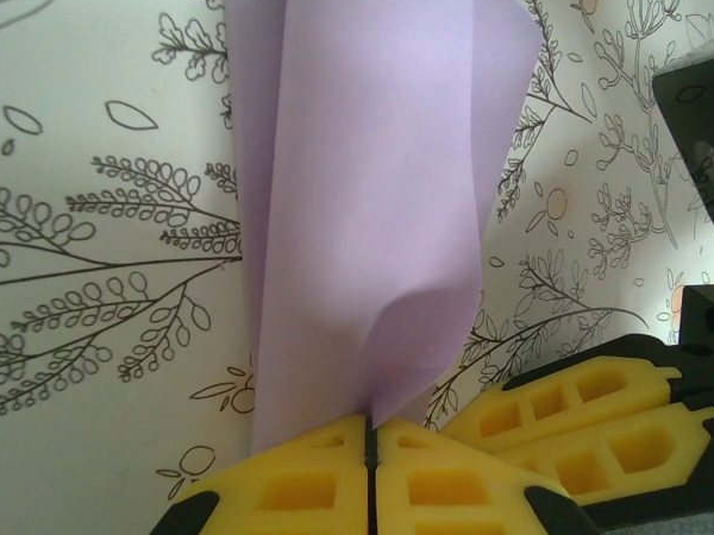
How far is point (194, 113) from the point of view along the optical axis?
0.073 meters

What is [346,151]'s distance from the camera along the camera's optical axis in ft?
0.251

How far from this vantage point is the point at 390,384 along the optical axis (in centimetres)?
9.4

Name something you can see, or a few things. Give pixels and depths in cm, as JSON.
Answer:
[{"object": "sheet", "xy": [370, 222], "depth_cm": 8.2}]

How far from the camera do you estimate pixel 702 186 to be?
0.097m

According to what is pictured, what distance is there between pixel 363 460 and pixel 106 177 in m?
0.057

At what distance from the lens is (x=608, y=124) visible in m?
0.136

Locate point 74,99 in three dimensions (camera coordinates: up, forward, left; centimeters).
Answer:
(2.3, 6.4, 3.9)

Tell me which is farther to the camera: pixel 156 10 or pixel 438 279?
pixel 438 279

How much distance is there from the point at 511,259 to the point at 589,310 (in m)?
0.044

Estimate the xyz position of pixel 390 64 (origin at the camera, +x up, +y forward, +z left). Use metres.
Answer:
(0.034, 0.078, -0.006)

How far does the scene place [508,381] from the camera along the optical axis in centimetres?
12.2

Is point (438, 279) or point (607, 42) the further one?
point (607, 42)

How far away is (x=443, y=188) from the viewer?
0.297 feet

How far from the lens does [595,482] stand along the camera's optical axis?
0.082 meters

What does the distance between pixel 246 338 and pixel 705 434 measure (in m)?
0.081

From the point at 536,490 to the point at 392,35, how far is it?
0.073 m

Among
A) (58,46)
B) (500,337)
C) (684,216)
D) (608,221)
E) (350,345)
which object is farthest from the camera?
(684,216)
